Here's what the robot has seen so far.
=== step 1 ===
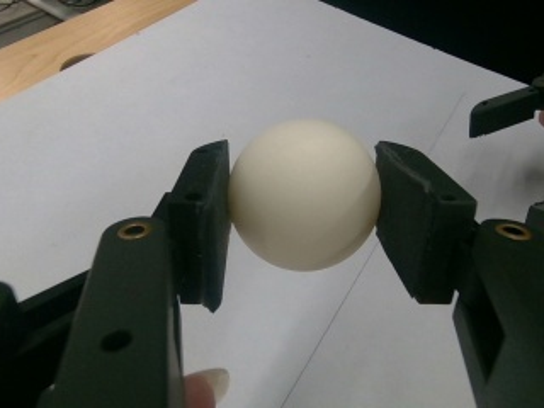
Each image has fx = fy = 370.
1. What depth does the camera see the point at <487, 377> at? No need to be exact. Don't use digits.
seven centimetres
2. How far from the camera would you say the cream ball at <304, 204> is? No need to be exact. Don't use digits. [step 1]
ten centimetres
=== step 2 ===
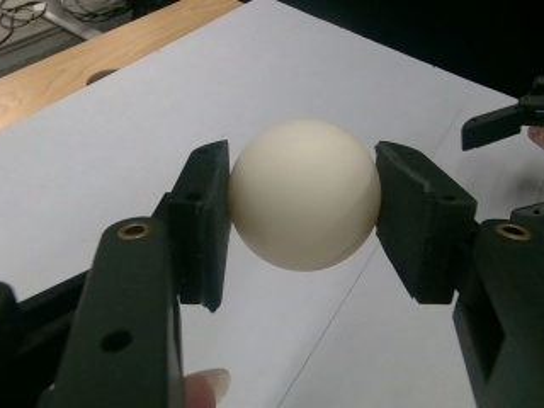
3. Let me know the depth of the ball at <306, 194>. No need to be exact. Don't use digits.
ten centimetres
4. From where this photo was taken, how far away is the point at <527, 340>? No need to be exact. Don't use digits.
five centimetres
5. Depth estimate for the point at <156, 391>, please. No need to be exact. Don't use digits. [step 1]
five centimetres
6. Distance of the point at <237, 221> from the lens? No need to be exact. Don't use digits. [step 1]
eleven centimetres
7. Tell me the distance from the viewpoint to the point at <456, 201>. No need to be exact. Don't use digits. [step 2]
eight centimetres
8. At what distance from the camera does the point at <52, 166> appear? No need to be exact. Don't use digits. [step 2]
twenty-eight centimetres
